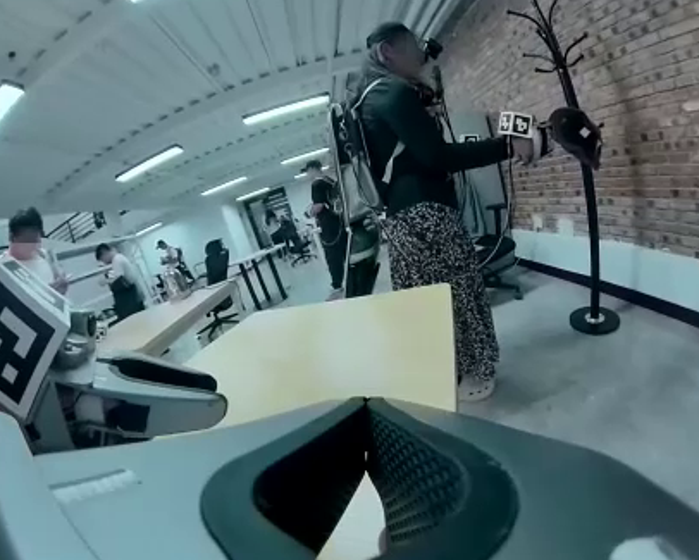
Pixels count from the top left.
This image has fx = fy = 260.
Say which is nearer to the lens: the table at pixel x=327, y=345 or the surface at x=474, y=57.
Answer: Should be the table at pixel x=327, y=345.
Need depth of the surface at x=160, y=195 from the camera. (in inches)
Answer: Close to 169.3 in.
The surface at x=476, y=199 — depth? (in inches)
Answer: About 80.5 in.
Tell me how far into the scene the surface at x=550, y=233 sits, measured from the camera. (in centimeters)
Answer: 171.4 cm or so.
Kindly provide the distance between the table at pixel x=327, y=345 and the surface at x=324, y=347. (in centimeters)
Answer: It's about 0.7 cm.
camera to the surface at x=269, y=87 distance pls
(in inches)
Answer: I'd say 106.7 in.
